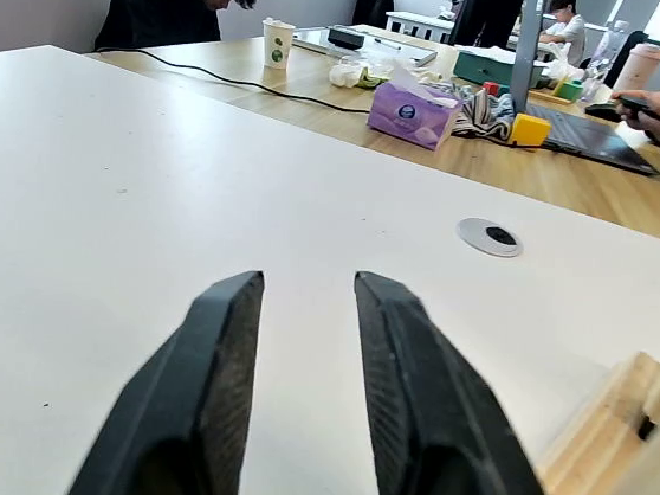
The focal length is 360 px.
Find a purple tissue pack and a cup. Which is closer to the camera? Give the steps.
Purple tissue pack: pixel (414, 113), depth: about 50.3 cm
Cup: pixel (278, 33), depth: about 71.3 cm
Compare the depths: 50.3 < 71.3
Closer to the camera: purple tissue pack
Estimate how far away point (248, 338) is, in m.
0.084
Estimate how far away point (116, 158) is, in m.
0.336
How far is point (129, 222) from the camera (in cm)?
26.6
